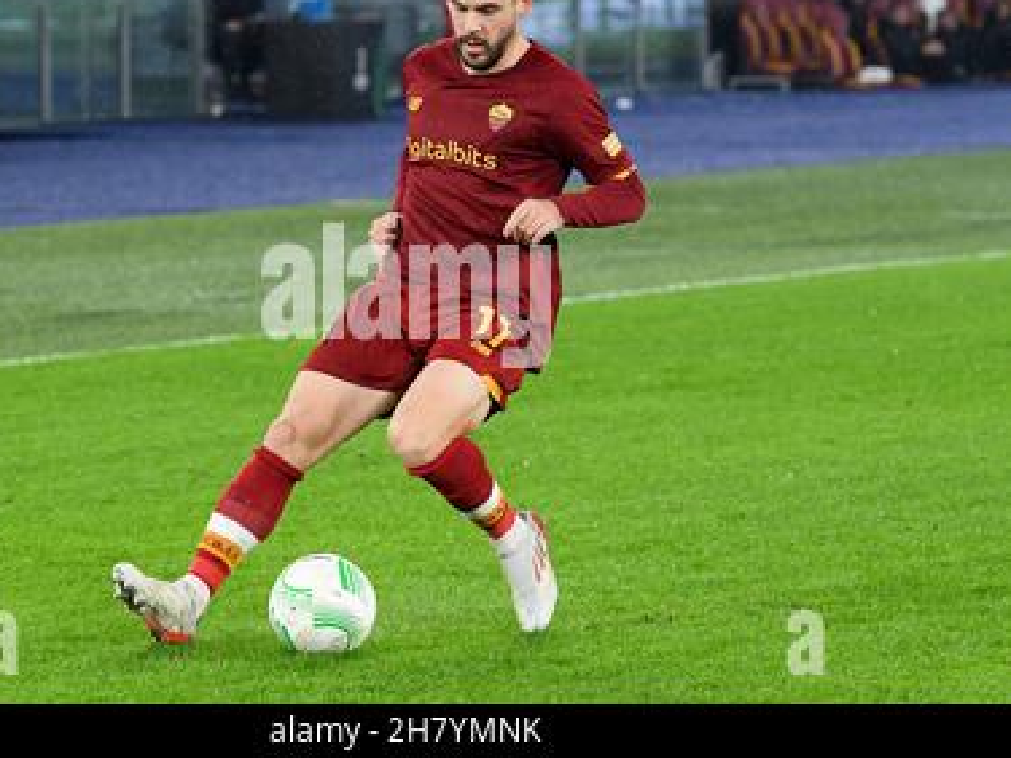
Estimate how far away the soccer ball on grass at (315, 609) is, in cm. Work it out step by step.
Endpoints: (267, 603), (376, 603)
Real size ≈ 31.8 cm
Apparent size = 376 - 267 = 109 px
Focal length ≈ 3700 px
Depth = focal length × real size / apparent size = 3700 × 31.8 / 109 = 1079.4 cm
